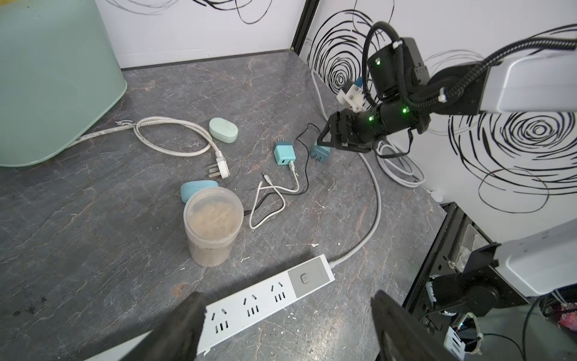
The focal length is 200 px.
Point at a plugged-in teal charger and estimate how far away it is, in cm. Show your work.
Location: (283, 151)
Edge pixels: (281, 140), (287, 164)
Size in pixels = √((287 − 281)² + (164 − 140)²) = 25 px
Real size ≈ 5.2 cm
Depth = focal length × real size ÷ size in pixels = 200 × 5.2 ÷ 25 = 41.6 cm
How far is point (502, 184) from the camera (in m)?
0.516
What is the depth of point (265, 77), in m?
0.598
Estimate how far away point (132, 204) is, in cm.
31.7
